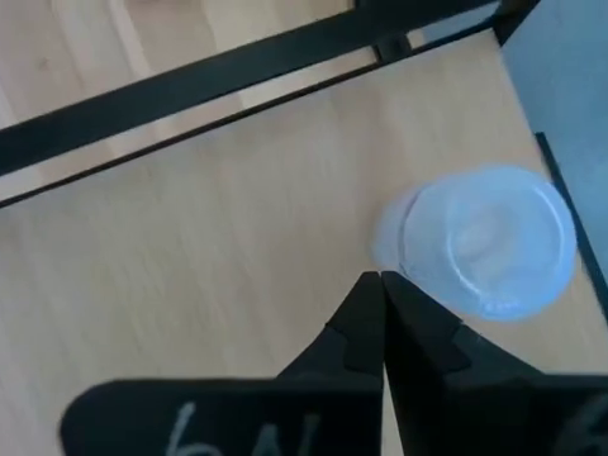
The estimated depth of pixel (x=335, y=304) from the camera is 14 cm.
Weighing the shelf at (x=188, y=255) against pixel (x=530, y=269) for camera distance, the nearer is pixel (x=530, y=269).
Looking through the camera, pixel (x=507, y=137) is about 14 cm away.
